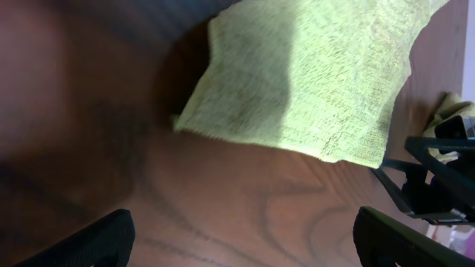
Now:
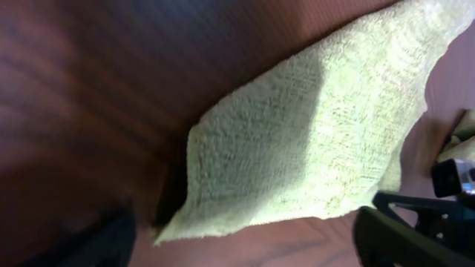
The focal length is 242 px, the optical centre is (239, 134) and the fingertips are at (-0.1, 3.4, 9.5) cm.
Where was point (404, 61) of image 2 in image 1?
[392, 17]
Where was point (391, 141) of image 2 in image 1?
[380, 93]
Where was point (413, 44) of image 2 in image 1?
[400, 3]
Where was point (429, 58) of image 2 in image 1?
[416, 19]
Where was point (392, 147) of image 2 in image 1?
[382, 99]
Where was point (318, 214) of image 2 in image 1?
[316, 154]
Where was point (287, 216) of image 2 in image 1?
[288, 147]
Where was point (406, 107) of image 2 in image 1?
[392, 64]
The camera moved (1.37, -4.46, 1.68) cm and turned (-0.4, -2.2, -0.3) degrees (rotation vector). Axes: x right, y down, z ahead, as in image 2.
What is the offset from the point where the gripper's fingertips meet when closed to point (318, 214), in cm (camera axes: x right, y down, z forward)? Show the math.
In image 1: (316, 154)
Lens distortion: small
Corrected for the turn = (316, 154) rotated by (0.4, 2.2, 0.3) degrees = (326, 153)
Parallax in y = 153 - 214 = -61 px
Pixels from centre = 153 - 134 = 19 px
Depth = (focal length * move down - pixels from centre * move ahead) / parallax = (242 * (-4.46) - 19 * 1.68) / (-61) = (-1079.32 - 31.92) / (-61) = -1111.24 / (-61) = 18.2 cm
Right of the camera = (x - centre x) * depth / focal length = (318 - 239) * 18.2 / 242 = 5.9 cm
Down from the camera = (y - centre y) * depth / focal length = (214 - 134) * 18.2 / 242 = 6.0 cm
From the fingertips = (right, down, depth) - fingertips = (5.9, 6.0, 18.2) - (-0.1, 3.4, 9.5) = (6.0, 2.6, 8.7) cm
Between the fingers? no
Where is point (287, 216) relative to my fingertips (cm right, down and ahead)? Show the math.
In image 1: (288, 147)
Lens distortion: small
Corrected for the turn = (288, 147) rotated by (0.4, 2.2, 0.3) degrees = (298, 146)
Parallax in y = 146 - 216 = -70 px
Pixels from centre = 146 - 134 = 12 px
Depth = (focal length * move down - pixels from centre * move ahead) / parallax = (242 * (-4.46) - 12 * 1.68) / (-70) = (-1079.32 - 20.16) / (-70) = -1099.48 / (-70) = 15.7 cm
Right of the camera = (x - centre x) * depth / focal length = (287 - 239) * 15.7 / 242 = 3.1 cm
Down from the camera = (y - centre y) * depth / focal length = (216 - 134) * 15.7 / 242 = 5.3 cm
From the fingertips = (right, down, depth) - fingertips = (3.1, 5.3, 15.7) - (-0.1, 3.4, 9.5) = (3.2, 1.9, 6.2) cm
Between the fingers? no
